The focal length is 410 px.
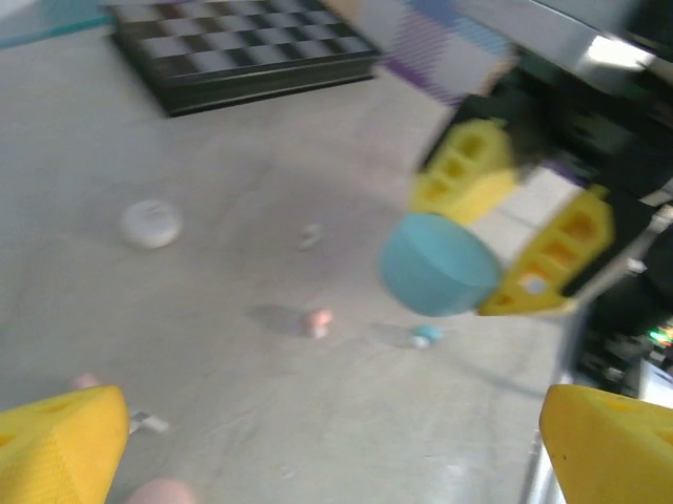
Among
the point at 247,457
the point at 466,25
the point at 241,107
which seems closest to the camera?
the point at 247,457

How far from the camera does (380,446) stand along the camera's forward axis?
0.321 metres

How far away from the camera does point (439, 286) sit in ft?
0.479

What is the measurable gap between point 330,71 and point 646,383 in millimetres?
550

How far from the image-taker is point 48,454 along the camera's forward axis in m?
0.068

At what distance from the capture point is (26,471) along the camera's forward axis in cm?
6.3

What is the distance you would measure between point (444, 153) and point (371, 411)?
0.773 feet

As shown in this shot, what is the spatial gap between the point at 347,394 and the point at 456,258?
0.220 meters

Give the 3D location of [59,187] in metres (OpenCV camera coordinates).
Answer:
(-0.255, -0.062, 0.385)

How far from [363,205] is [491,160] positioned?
316 mm

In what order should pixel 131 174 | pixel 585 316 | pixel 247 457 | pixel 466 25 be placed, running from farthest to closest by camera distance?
pixel 466 25 → pixel 585 316 → pixel 131 174 → pixel 247 457

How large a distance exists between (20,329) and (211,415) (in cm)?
15.5

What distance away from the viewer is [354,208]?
0.476m

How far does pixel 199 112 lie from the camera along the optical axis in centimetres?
50.4

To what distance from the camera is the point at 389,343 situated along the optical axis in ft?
1.244

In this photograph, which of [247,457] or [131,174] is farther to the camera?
[131,174]

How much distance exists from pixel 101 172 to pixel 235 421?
0.916ft

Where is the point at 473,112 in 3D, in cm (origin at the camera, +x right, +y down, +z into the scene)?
(5.8, -5.7, 16.6)

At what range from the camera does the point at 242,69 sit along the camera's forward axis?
513 mm

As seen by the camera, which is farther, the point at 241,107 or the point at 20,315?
the point at 241,107

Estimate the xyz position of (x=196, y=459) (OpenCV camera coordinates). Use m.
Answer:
(-0.093, 0.142, 0.282)

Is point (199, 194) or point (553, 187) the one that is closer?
point (199, 194)

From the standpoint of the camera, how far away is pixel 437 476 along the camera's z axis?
1.046 ft
